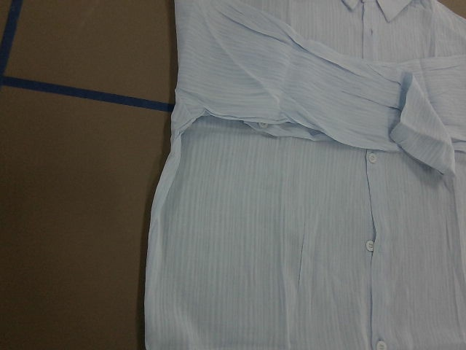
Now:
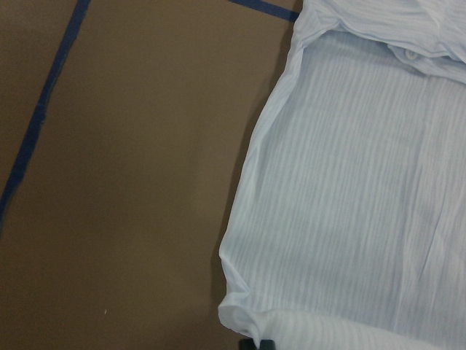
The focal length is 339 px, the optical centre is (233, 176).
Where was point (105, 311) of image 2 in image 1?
out of view
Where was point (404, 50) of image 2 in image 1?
[257, 123]
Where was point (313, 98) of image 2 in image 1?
[196, 169]
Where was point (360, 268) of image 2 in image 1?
[253, 293]
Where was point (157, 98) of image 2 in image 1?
[68, 193]
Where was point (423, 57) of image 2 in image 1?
[272, 125]
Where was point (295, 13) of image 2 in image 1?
[171, 105]
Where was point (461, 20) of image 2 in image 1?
[295, 91]
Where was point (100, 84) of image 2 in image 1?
[14, 191]
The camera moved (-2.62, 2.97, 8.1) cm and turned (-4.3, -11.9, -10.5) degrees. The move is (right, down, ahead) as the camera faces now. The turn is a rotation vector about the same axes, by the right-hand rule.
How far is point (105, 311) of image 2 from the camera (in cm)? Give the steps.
Match in image 1: out of view, so can't triangulate
Depth ≈ 24.1 cm
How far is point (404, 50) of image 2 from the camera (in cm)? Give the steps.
Match in image 1: (257, 123)
Lens distortion: small
Corrected for the turn = (257, 123) rotated by (4.3, 11.9, 10.5) degrees = (343, 106)
Parallax in x = 343 − 404 = -61 px
Pixels from centre = 343 − 233 = 110 px
Depth = (focal length × move right − pixels from centre × move ahead) ÷ parallax = (339 × (-2.62) − 110 × 8.1) ÷ (-61) = (-888.18 − 891) ÷ (-61) = -1779.18 ÷ (-61) = 29.2 cm
